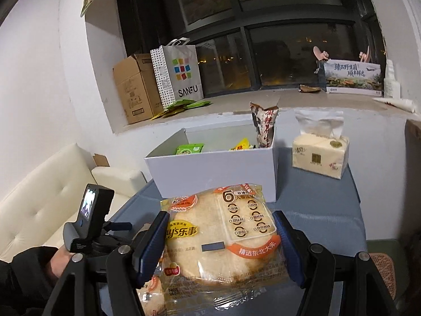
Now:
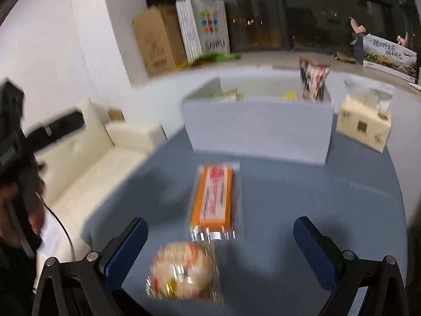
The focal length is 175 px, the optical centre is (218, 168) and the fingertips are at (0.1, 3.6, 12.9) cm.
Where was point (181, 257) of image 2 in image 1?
[144, 285]
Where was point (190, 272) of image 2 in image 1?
[151, 296]
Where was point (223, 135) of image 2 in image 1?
[183, 184]
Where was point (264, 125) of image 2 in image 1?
[215, 174]
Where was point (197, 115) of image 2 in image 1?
[160, 168]
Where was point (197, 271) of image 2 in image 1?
[156, 295]
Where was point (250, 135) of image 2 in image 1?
[207, 181]
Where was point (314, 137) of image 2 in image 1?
[260, 179]
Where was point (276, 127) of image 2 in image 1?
[225, 174]
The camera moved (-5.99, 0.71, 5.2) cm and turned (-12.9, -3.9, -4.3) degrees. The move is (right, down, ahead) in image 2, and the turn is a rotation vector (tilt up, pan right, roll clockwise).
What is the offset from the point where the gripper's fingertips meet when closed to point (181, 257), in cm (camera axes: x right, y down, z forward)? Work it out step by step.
Match in image 1: (144, 285)
Lens distortion: too large to triangulate
Estimated depth ≈ 18.8 cm
Right of the camera ≈ -4.5 cm
Down from the camera ≈ 10.7 cm
Offset = (right, down, depth) - fingertips = (-4.5, 10.7, 18.8) - (0.1, 3.6, 12.9) = (-4.6, 7.1, 5.9) cm
Between the fingers? no
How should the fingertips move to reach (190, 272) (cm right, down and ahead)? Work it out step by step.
Match in image 1: (151, 296)
Lens distortion: too large to triangulate
Estimated depth ≈ 17.6 cm
Right of the camera ≈ -3.3 cm
Down from the camera ≈ 12.0 cm
Offset = (right, down, depth) - fingertips = (-3.3, 12.0, 17.6) - (0.1, 3.6, 12.9) = (-3.4, 8.4, 4.7) cm
Between the fingers? no
